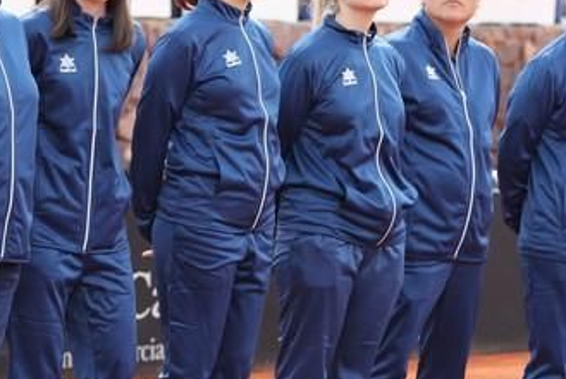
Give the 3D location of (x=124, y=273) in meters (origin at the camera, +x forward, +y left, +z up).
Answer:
(8.54, 0.59, -0.31)

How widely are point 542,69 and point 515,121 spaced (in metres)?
0.26

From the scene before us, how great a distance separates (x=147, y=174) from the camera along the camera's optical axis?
343 inches

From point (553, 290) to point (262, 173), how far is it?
1.65m

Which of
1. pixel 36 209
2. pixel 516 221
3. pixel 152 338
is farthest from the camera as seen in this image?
pixel 152 338

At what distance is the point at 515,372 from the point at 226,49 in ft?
19.8

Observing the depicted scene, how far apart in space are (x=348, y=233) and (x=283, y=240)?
28 cm

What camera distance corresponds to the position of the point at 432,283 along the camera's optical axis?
9469 mm

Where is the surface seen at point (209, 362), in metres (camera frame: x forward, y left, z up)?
(8.67, 0.28, -0.65)

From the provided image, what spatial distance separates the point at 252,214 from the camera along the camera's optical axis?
8651mm

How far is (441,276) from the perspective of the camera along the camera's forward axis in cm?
949

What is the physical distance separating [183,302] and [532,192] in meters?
1.93

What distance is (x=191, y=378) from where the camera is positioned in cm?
866

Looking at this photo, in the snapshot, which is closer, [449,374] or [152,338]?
[449,374]

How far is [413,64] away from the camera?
9.48 meters

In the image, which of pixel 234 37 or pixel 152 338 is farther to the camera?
pixel 152 338

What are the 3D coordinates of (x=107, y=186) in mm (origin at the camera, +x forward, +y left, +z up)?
(8459, 648, 9)

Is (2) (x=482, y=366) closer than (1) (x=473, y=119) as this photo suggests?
No

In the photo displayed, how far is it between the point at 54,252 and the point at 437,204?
186cm

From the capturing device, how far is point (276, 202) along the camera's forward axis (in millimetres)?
9059

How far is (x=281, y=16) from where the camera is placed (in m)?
15.5

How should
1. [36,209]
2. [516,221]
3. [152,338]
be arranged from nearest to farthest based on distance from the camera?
[36,209] < [516,221] < [152,338]

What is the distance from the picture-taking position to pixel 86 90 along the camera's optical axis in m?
8.42
